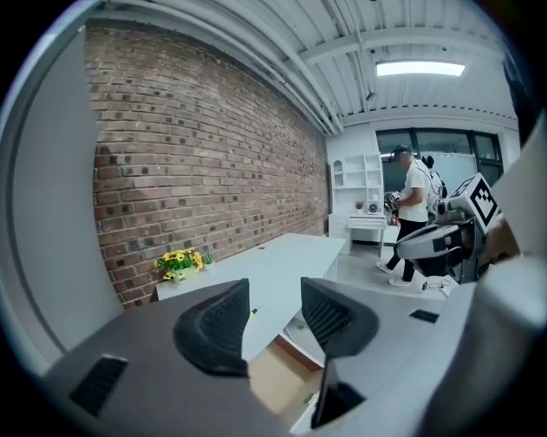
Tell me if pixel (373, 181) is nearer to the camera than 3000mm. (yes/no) Yes
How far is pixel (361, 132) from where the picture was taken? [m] 2.12m
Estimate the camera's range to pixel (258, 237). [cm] 108cm
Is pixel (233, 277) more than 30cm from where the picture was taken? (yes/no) Yes
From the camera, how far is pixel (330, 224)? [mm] 2280mm
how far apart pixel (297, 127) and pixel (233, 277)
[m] 1.89m
